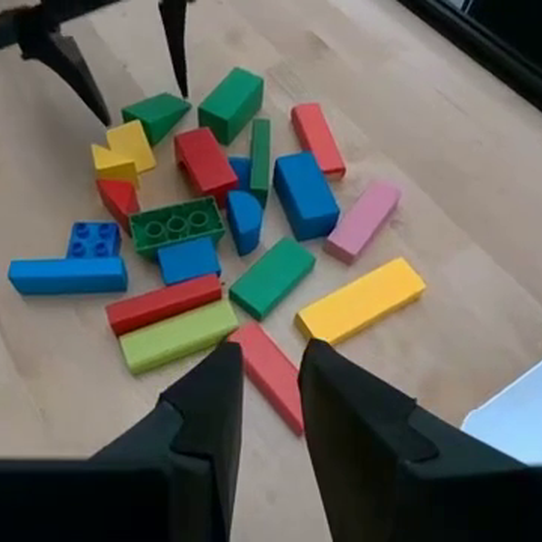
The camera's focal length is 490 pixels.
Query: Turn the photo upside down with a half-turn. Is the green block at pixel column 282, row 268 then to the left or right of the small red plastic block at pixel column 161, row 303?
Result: left
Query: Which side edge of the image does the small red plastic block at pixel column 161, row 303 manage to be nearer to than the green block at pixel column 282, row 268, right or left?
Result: left
